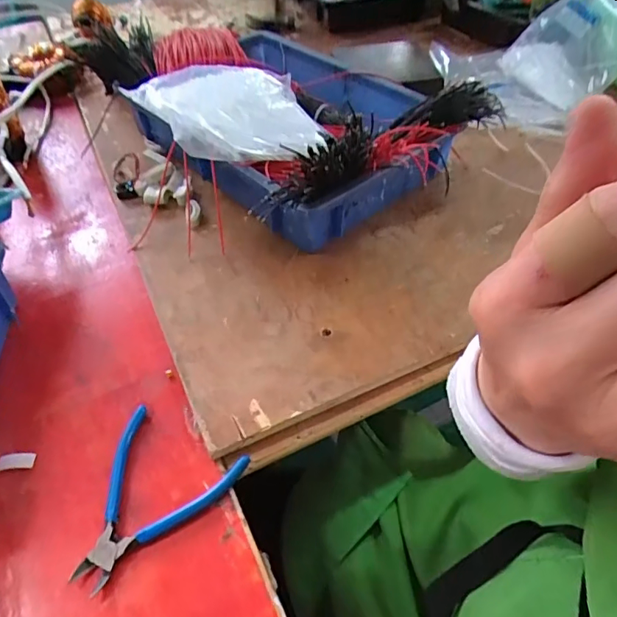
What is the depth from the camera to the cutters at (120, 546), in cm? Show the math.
Opposite edges: (70, 580), (249, 458)
True size across the line of sight ≈ 17.9 cm
Apparent size = sqrt((249 - 70)^2 + (580 - 458)^2) = 217 px
Focal length ≈ 500 px
Distance from the camera = focal length * true size / apparent size = 500 * 17.9 / 217 = 41.2 cm
